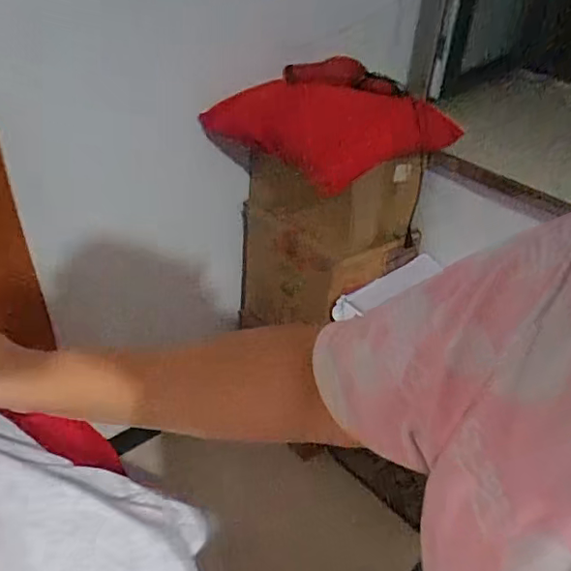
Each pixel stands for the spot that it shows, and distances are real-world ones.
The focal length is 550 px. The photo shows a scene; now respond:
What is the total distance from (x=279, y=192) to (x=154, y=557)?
822 millimetres

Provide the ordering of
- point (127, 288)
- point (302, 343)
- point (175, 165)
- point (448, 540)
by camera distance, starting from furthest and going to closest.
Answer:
point (127, 288)
point (175, 165)
point (302, 343)
point (448, 540)

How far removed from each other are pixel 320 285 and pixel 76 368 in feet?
2.862

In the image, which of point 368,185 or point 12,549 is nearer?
point 12,549

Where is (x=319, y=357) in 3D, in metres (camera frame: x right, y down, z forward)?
(0.027, 0.056, 0.431)

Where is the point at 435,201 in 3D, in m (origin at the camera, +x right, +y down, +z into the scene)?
(0.353, -0.197, 1.294)

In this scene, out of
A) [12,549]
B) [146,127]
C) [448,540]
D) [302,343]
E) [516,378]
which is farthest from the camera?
[146,127]

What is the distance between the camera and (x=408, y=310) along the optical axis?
0.368 meters

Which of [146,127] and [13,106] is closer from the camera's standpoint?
[13,106]

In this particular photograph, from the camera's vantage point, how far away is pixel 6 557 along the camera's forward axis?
1.877ft

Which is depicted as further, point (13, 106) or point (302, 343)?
point (13, 106)

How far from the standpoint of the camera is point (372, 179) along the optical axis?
1.207 metres

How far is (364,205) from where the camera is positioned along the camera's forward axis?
124.3cm

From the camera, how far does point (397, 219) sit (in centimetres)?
127.3

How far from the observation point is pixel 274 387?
45.7cm

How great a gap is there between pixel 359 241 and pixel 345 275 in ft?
0.278

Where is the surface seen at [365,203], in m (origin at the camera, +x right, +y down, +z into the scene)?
(0.180, -0.185, 1.244)

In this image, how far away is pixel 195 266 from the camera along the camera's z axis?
4.574 ft

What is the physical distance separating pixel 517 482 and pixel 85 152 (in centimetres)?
94.5

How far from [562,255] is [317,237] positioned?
949mm

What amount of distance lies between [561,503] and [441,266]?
1153mm

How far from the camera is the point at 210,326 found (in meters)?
1.541

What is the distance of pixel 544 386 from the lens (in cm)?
27.1
